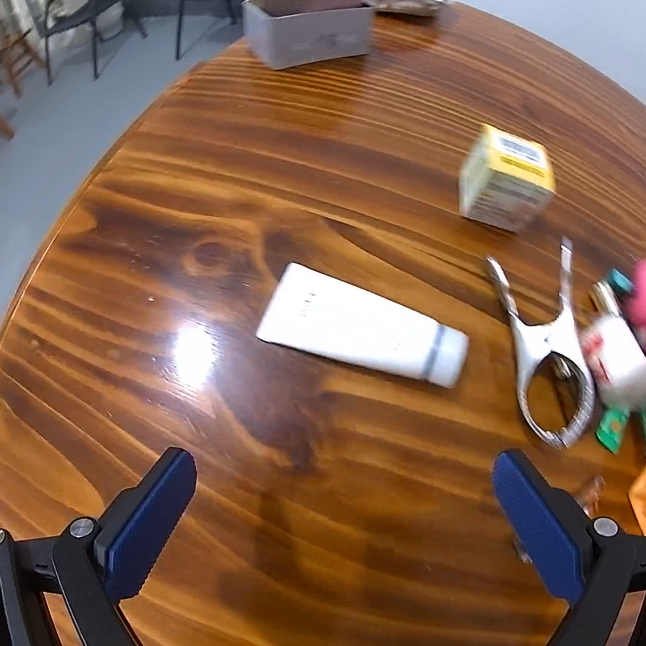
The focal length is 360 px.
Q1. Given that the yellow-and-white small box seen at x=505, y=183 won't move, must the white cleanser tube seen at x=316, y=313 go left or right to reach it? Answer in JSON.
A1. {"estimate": "right"}

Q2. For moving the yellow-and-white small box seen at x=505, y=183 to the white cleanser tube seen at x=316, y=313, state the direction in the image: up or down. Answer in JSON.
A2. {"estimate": "down"}

